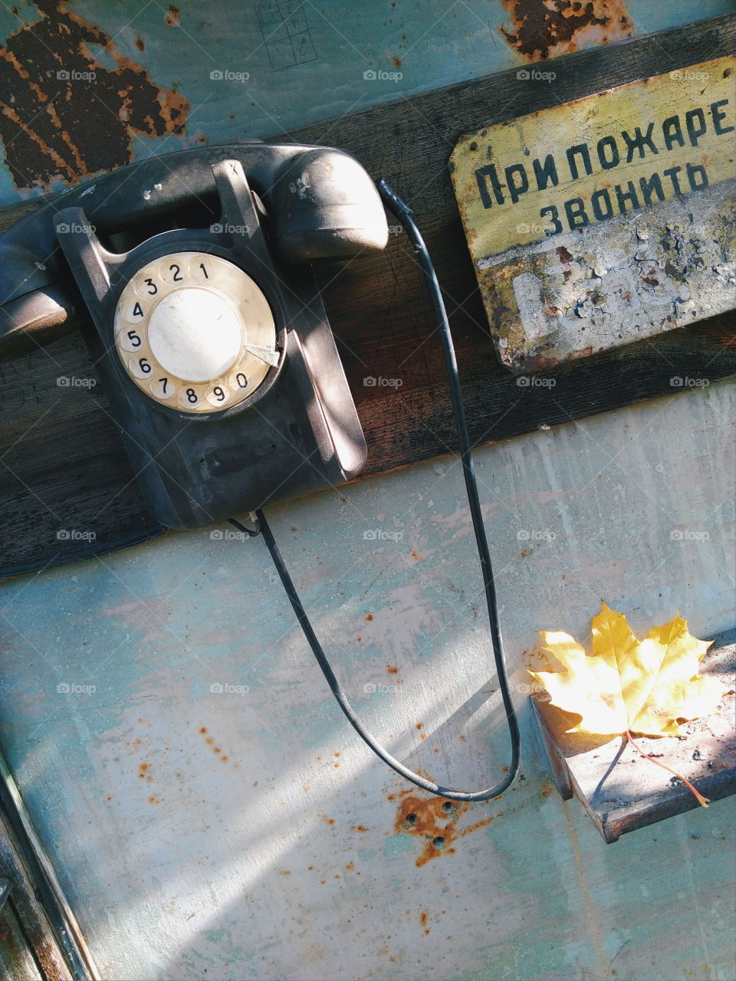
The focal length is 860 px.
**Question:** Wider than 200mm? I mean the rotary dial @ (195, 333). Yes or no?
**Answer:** no

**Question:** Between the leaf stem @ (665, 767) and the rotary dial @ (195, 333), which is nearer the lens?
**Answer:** the rotary dial

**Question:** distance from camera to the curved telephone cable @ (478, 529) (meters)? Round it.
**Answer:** 0.43m

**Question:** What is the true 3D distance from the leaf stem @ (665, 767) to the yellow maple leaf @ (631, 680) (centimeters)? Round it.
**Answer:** 5cm

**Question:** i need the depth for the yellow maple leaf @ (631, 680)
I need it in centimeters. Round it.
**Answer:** 47cm

